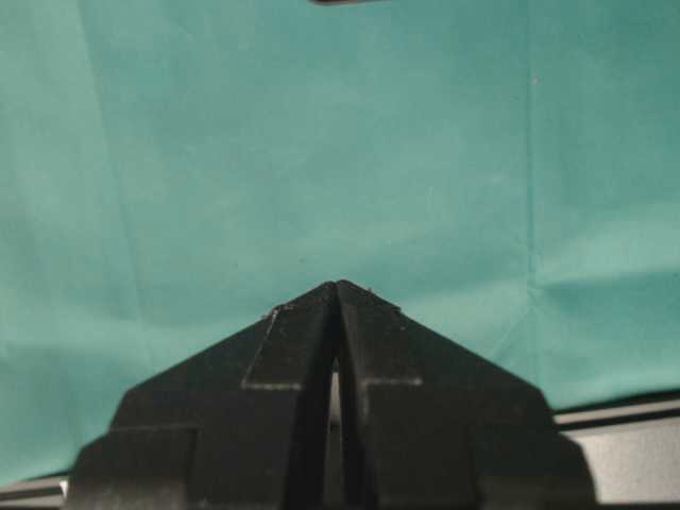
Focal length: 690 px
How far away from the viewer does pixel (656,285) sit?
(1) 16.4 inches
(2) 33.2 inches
1
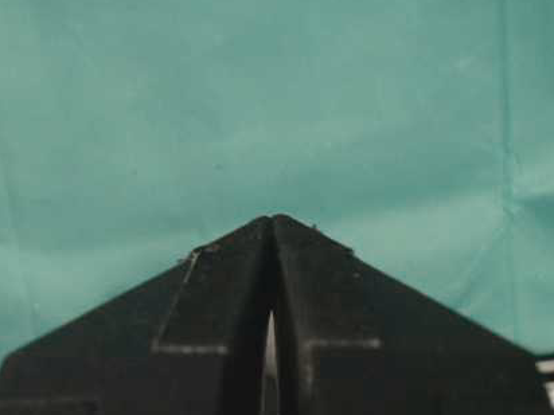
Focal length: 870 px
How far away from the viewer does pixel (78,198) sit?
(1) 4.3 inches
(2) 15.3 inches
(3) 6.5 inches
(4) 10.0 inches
4
